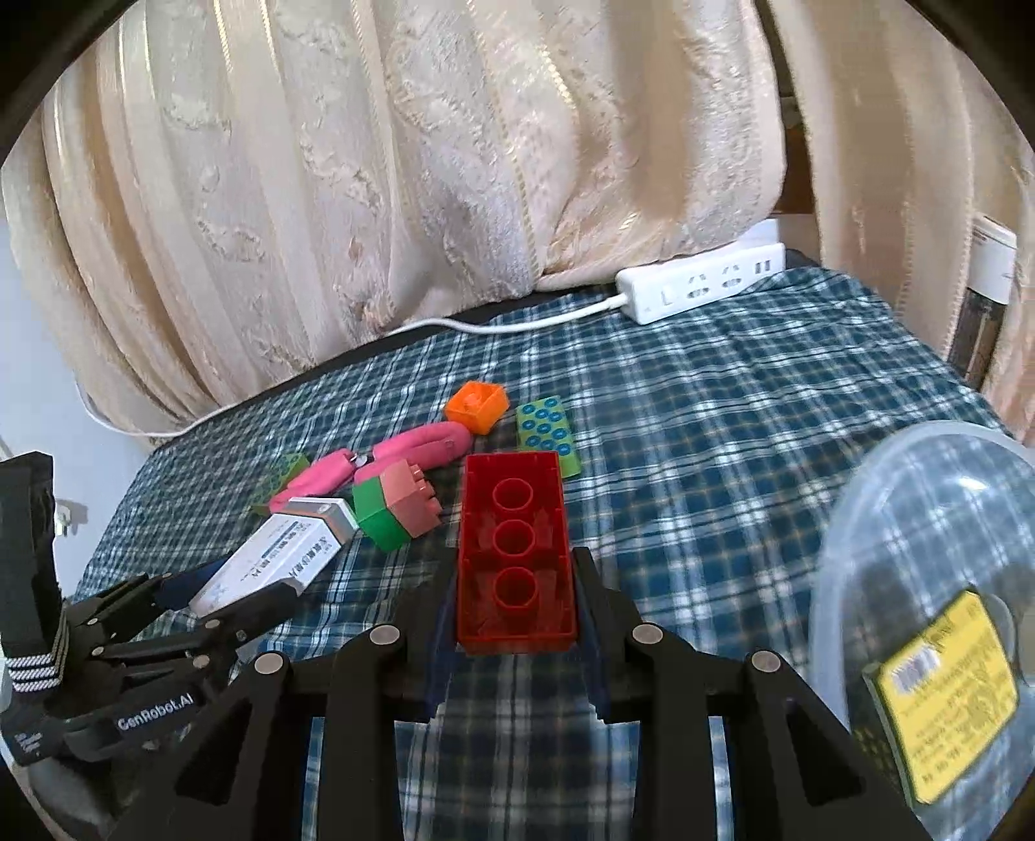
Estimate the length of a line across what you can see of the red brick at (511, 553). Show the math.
Physical span ~ 3.1 cm
Edge pixels: (457, 555), (569, 551)
Span in pixels = sqrt((569 - 457)**2 + (555 - 551)**2) = 112 px
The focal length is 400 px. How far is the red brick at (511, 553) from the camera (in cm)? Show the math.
Distance from the camera = focal length * physical span / span in pixels = 400 * 3.1 / 112 = 11.1 cm
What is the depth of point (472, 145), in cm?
24.8
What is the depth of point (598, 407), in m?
0.259
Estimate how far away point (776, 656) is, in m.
0.062
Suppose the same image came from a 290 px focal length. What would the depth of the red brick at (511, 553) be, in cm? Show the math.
Distance from the camera = focal length * physical span / span in pixels = 290 * 3.1 / 112 = 8.0 cm
